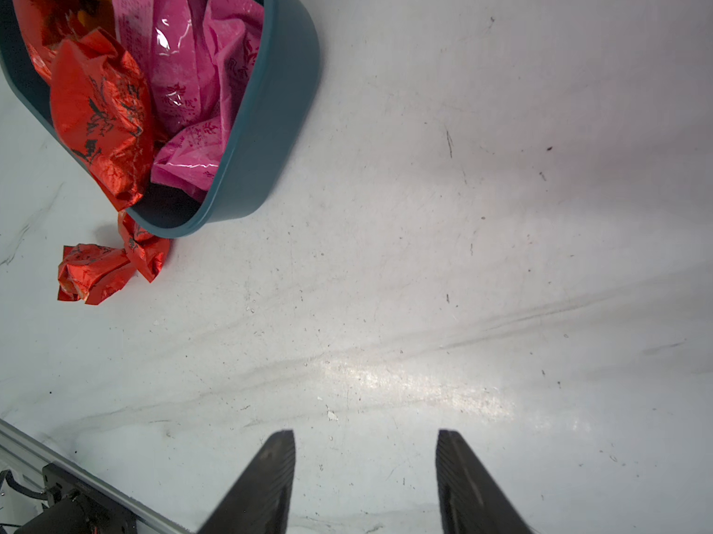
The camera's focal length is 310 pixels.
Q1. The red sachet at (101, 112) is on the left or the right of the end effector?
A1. Horizontally, the red sachet at (101, 112) is offset from the gripper to the left.

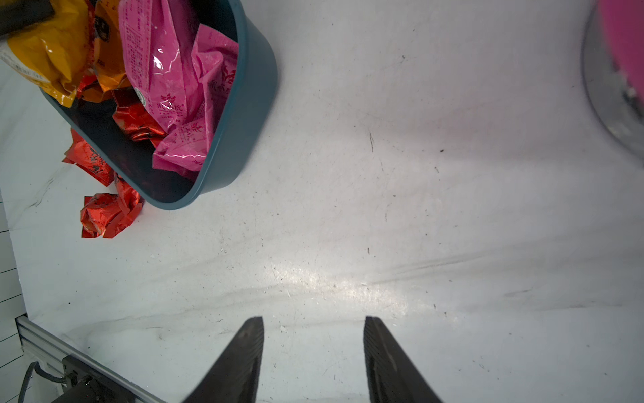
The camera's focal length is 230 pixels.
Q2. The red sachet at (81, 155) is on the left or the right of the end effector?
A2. Horizontally, the red sachet at (81, 155) is offset from the gripper to the left.

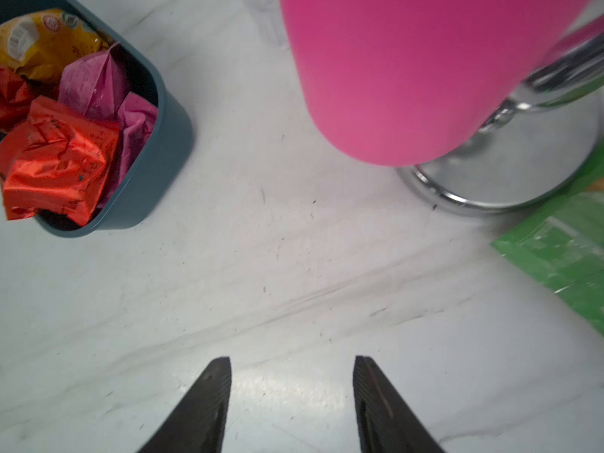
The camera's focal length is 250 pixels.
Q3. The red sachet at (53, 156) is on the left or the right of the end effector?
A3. Horizontally, the red sachet at (53, 156) is offset from the gripper to the left.

